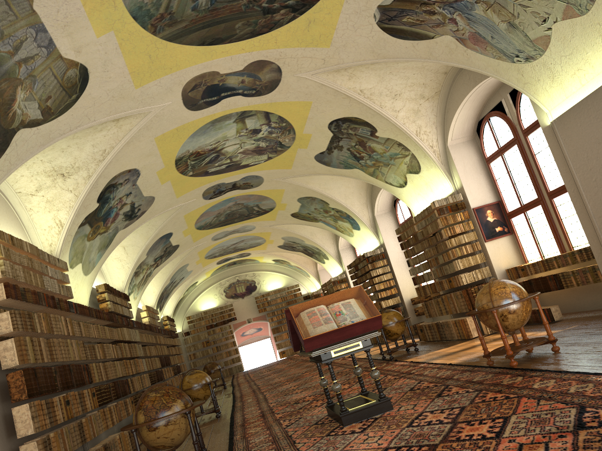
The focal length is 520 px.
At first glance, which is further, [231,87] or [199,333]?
[199,333]

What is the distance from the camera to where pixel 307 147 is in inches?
668

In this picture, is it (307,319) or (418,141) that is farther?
(418,141)

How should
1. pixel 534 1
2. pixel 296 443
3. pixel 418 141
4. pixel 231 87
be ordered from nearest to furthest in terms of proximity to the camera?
1. pixel 296 443
2. pixel 534 1
3. pixel 231 87
4. pixel 418 141

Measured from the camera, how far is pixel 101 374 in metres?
13.2

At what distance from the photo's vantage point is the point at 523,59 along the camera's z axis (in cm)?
993

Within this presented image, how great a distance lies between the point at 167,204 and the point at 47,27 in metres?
10.7

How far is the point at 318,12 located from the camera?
10.2 metres

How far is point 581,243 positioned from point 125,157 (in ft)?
36.2

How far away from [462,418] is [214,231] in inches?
816

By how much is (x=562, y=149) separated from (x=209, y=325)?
31.2 metres

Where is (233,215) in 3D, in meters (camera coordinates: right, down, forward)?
(-3.12, -0.96, 24.19)

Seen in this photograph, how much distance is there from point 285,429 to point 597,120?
7703 mm

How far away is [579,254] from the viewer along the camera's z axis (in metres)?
11.1

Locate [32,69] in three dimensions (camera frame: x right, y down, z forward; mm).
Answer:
(-4182, -2604, 8123)

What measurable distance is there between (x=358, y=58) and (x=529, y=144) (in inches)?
184

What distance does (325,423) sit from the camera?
8421 millimetres

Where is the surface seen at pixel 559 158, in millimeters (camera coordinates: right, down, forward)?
(5215, -1557, 10520)

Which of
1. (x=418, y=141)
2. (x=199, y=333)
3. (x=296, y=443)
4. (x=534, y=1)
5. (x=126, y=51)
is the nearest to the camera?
(x=296, y=443)

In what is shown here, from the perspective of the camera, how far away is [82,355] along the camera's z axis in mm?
11990

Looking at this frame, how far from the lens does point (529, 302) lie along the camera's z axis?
8.63 meters

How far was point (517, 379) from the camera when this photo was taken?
726 cm

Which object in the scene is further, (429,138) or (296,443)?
(429,138)
